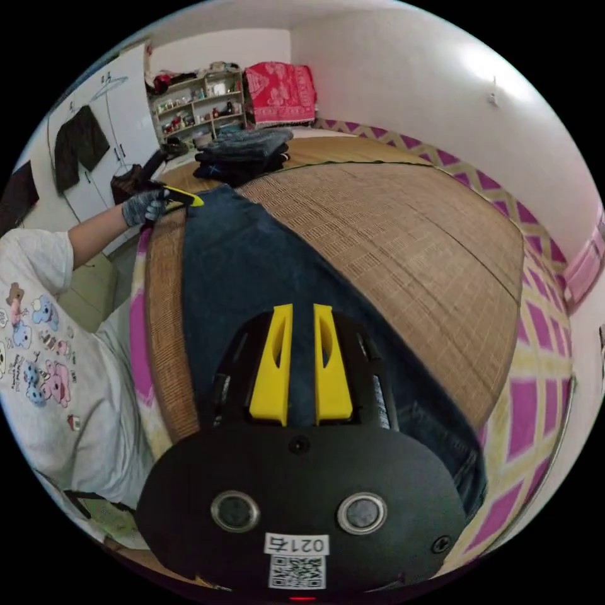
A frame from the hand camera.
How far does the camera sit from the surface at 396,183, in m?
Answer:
Looks like 0.635 meters.
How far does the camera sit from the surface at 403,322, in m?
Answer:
Looks like 0.285 meters.
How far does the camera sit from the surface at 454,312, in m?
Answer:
Looks like 0.294 meters.
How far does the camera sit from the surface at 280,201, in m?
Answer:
Looks like 0.489 meters.
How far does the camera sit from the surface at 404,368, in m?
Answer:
Looks like 0.238 meters.
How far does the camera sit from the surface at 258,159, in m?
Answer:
Looks like 0.510 meters.
